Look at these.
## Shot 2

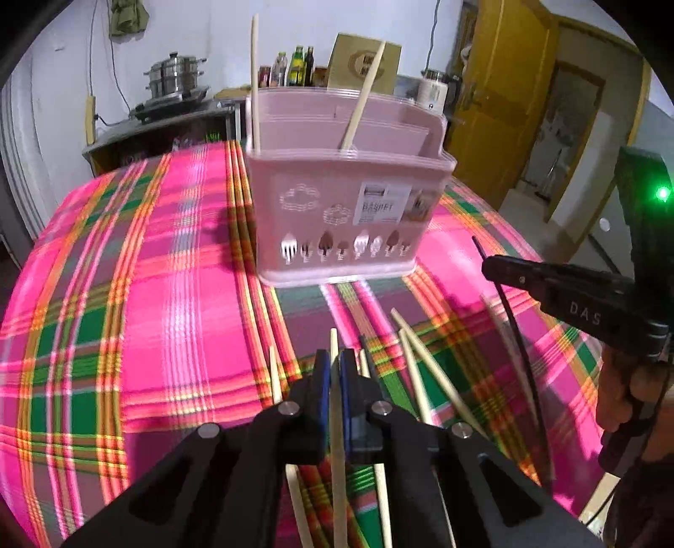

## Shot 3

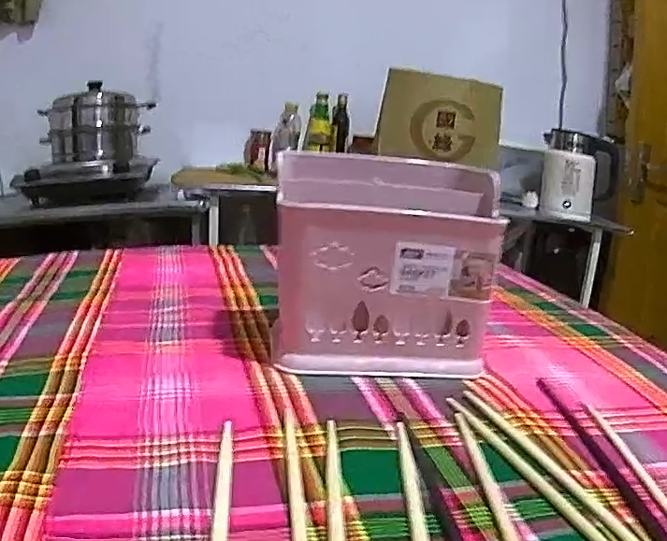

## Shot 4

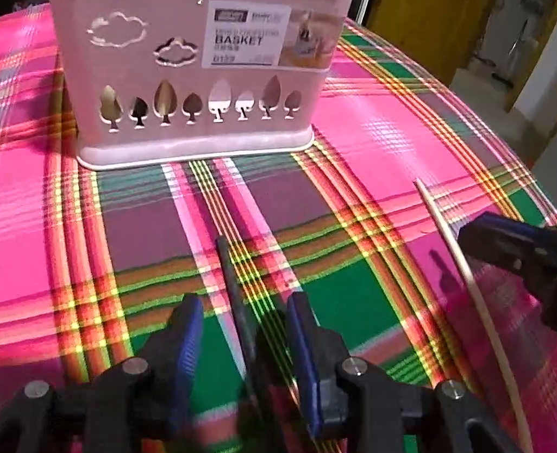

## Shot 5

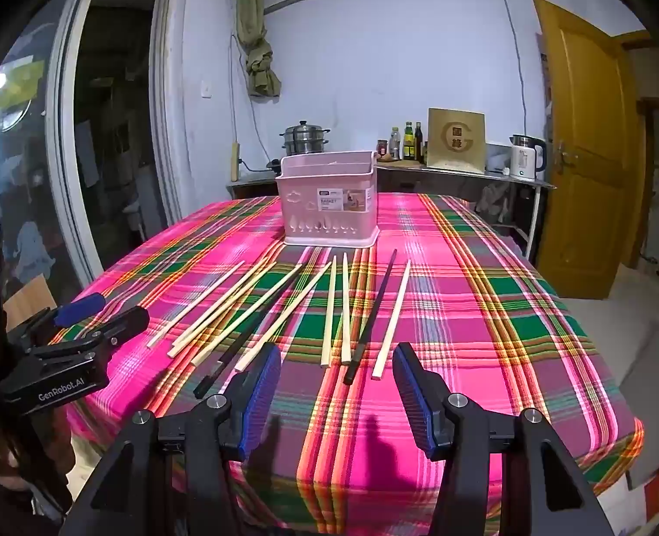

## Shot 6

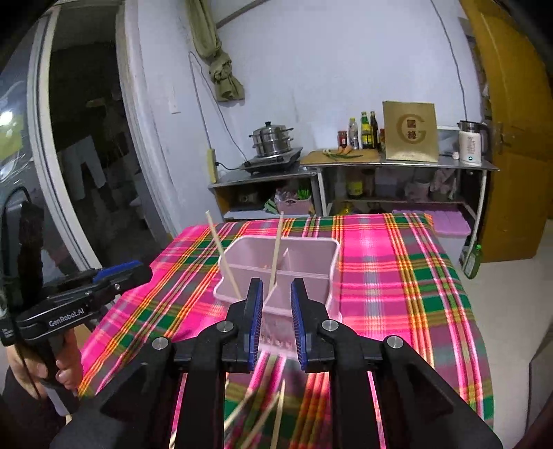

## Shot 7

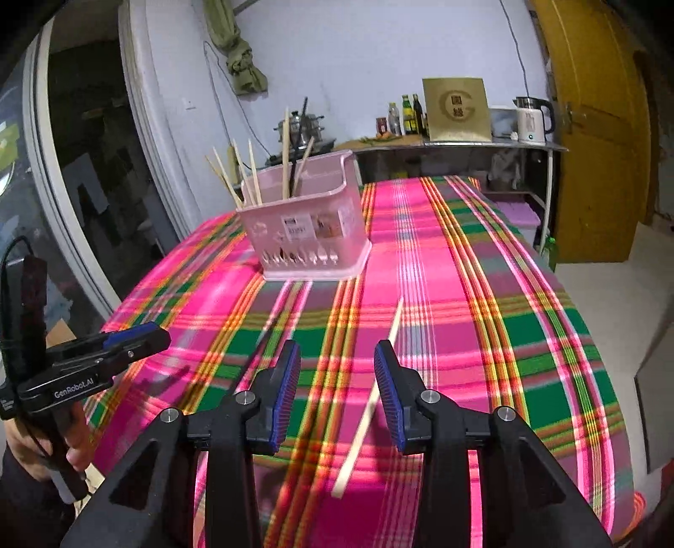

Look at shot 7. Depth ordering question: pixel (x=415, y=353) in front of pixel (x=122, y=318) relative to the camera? Yes.
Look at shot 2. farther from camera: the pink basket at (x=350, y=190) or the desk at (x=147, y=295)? The desk.
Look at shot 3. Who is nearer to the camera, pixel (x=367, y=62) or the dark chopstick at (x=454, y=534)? The dark chopstick at (x=454, y=534).
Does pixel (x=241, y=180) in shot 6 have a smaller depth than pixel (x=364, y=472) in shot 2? No.
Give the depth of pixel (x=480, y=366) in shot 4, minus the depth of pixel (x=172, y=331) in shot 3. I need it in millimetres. -291 mm.
